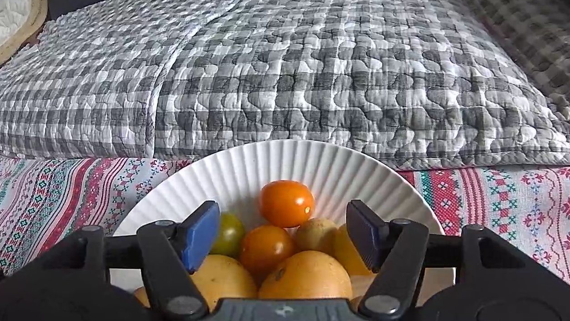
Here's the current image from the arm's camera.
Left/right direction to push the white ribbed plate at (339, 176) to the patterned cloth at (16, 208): left.
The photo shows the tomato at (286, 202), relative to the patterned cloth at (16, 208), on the right.
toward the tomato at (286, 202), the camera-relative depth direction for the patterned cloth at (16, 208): closer
